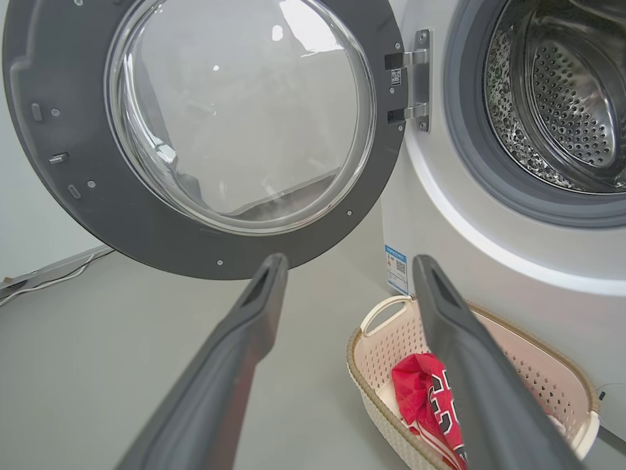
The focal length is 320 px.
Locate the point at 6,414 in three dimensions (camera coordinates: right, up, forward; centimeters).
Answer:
(-59.7, -35.0, 62.8)

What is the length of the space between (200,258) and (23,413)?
56.0 cm

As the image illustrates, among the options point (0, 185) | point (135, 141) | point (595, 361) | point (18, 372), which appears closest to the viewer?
point (135, 141)

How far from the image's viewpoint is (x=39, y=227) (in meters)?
0.940

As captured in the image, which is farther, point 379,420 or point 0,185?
point 0,185

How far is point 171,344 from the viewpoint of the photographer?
2.362 ft

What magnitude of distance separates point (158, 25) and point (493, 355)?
34.7cm

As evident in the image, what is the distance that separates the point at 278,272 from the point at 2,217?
1133mm

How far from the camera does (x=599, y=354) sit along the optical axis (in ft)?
1.165

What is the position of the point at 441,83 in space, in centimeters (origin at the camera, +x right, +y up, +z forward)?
(17.0, 20.2, 41.4)

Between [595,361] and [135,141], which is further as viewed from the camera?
[595,361]

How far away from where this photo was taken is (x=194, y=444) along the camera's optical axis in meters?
0.053

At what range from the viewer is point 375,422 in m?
0.447

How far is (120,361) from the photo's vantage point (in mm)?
704

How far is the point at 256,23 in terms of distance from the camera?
290mm

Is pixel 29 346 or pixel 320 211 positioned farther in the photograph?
pixel 29 346

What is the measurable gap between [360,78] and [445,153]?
0.204m

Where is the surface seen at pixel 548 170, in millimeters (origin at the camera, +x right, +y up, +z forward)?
(478, 133, 616)

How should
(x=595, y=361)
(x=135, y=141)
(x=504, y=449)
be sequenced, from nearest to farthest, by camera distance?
(x=504, y=449), (x=135, y=141), (x=595, y=361)

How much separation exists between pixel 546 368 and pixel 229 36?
0.528 meters

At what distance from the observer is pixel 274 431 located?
0.516 meters

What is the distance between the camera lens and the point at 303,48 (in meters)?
0.303

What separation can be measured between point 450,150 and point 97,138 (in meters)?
0.430
